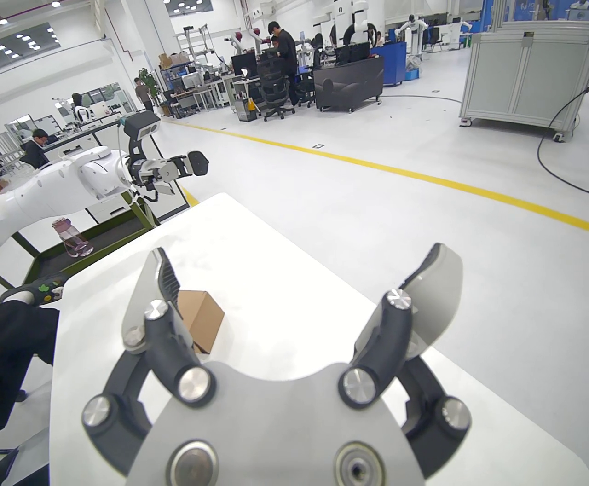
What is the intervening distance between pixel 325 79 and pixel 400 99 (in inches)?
50.84

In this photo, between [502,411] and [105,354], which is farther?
[105,354]

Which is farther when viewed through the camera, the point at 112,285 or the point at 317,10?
the point at 317,10

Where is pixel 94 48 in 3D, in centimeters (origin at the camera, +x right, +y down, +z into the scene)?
(-430.2, -402.8, 442.0)

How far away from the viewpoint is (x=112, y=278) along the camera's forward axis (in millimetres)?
592

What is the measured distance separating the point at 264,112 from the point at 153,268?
429.3 centimetres

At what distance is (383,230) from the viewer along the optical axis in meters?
1.37

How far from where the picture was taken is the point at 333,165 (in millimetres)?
2178

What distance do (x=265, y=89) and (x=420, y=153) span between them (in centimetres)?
264.5

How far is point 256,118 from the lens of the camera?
12.933 ft

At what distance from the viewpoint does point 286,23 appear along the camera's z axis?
17.521ft

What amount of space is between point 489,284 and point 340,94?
3.15 metres

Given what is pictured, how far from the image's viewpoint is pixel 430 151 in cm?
202.3

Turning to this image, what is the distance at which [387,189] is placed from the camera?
1.69m

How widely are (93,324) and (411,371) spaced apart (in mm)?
670

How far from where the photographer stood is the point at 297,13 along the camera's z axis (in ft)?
16.73

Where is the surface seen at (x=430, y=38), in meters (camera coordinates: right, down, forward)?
(3.171, -4.241, 4.497)

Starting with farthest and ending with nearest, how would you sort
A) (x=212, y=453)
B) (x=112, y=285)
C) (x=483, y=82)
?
(x=483, y=82) → (x=112, y=285) → (x=212, y=453)

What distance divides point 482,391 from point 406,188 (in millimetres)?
1644

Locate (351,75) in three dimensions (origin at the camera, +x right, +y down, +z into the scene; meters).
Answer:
(0.903, -2.189, 3.029)

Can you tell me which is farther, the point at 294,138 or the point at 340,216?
the point at 294,138

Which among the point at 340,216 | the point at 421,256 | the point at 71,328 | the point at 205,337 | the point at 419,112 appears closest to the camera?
the point at 205,337

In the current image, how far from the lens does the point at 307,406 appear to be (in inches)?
2.05
